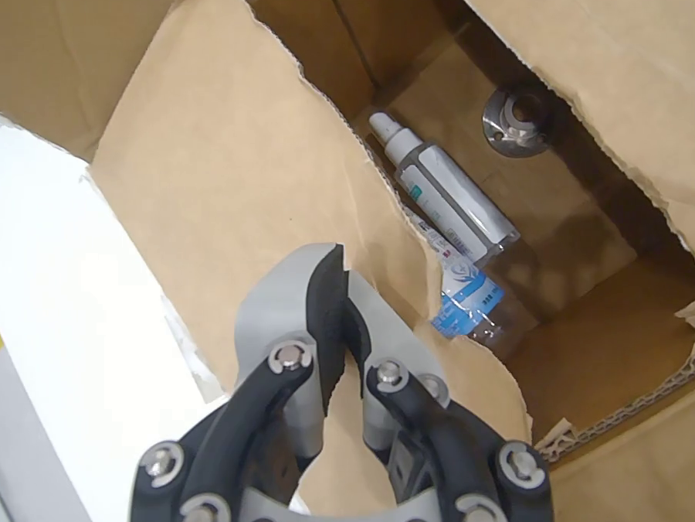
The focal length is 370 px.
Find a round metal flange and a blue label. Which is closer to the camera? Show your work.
Round metal flange: at (514, 124), depth ≈ 26.7 cm
Blue label: at (469, 305), depth ≈ 22.6 cm
Depths: 22.6 < 26.7
Closer to the camera: blue label
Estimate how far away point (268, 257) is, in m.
0.157
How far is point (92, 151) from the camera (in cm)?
18.9
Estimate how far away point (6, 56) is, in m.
0.144
